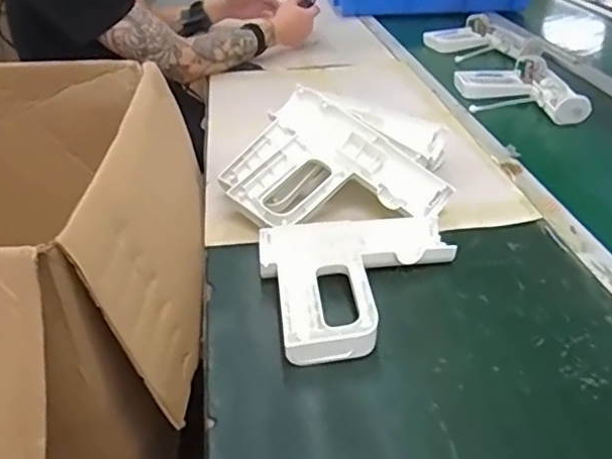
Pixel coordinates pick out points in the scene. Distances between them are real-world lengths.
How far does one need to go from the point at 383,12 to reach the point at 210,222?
1.17 metres

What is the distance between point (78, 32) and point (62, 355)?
45.97 inches

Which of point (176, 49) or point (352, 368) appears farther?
point (176, 49)

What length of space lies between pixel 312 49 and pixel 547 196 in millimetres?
756

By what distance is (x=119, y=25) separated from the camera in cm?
109.1

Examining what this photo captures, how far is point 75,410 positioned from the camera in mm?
491

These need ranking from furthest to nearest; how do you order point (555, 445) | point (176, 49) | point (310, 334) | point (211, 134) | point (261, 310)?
point (176, 49), point (211, 134), point (261, 310), point (310, 334), point (555, 445)

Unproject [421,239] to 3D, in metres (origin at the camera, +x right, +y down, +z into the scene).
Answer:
(0.125, 0.011, 0.650)

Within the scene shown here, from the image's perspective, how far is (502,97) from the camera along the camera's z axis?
107.7 cm

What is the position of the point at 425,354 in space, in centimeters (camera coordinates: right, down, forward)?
(10.7, 11.1, 53.8)

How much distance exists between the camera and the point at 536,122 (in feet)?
3.42

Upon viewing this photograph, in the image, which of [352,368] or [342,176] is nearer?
[352,368]

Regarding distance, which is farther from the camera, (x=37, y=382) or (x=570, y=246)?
(x=570, y=246)

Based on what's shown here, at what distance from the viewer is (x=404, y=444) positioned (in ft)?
1.50

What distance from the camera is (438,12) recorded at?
5.406 ft

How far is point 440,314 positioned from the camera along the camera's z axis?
587 millimetres

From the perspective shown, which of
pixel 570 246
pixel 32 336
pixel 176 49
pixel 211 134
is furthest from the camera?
pixel 176 49

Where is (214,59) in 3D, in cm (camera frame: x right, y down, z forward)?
(-18.1, -33.8, 117.8)

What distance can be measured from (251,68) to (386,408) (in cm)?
93.8

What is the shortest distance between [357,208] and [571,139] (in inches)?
19.36

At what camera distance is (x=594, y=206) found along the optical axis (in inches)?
39.91

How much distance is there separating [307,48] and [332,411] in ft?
3.40

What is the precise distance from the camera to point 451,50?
133.3cm
